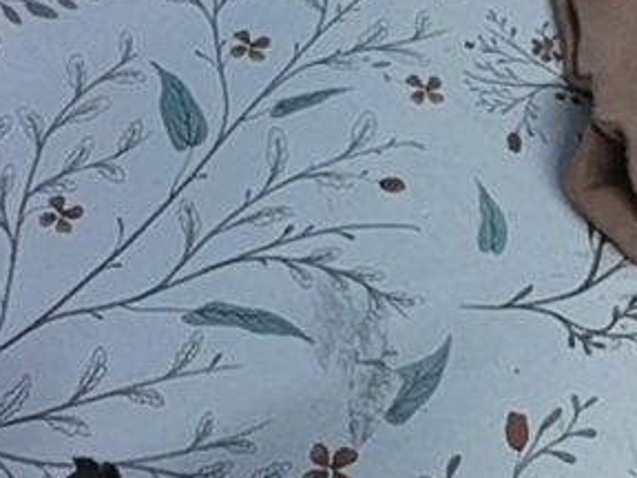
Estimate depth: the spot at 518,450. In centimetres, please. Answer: 20.3
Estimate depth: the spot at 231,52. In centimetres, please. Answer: 24.8
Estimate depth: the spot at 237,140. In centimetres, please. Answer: 23.3
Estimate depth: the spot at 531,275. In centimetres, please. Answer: 22.9
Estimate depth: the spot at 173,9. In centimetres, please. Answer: 25.2
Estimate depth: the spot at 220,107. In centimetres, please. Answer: 23.7
